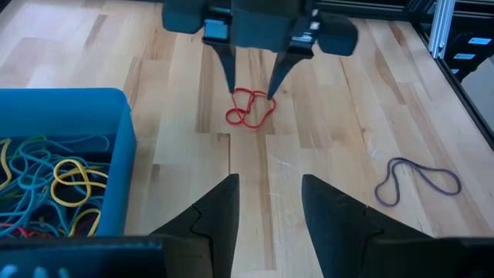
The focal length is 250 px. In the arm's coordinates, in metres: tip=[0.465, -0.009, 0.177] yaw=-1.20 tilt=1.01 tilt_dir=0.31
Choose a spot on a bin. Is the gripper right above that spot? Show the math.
Bin: at (69, 116)
Spot straight below the gripper: (243, 264)
Offset right in the picture ≈ -0.193 m
Offset up in the picture ≈ 0.132 m
Picture right, in the arm's axes = (cos(yaw), sin(yaw)) = (cos(-1.20), sin(-1.20)) = (0.362, -0.932)
Picture up, in the arm's axes = (-sin(yaw), cos(yaw)) = (0.932, 0.362)
Move = offset right · picture right + offset up · picture up = -0.193 · (0.362, -0.932) + 0.132 · (0.932, 0.362) = (0.053, 0.228) m
Goal = tip + move = (0.465, -0.009) + (0.053, 0.228) = (0.518, 0.219) m
Length of the move = √(0.053² + 0.228²) = 0.234 m
Lined up (within 0.02 m)? 0.234 ≥ 0.02, so no
